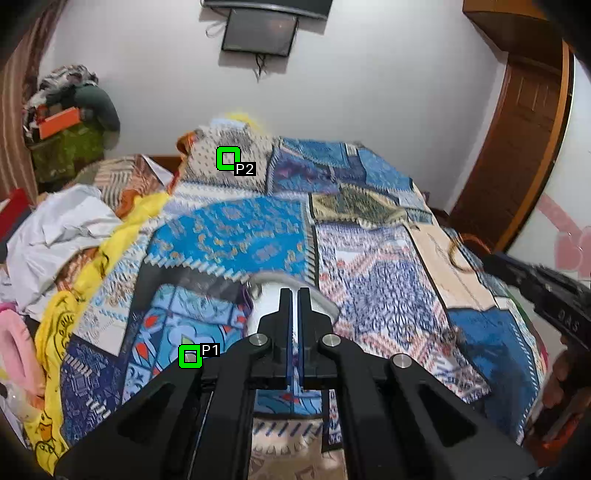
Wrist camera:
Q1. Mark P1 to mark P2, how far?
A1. about 54.8 centimetres

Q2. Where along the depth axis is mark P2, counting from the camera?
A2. about 53.7 centimetres

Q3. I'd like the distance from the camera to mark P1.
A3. about 6.4 centimetres

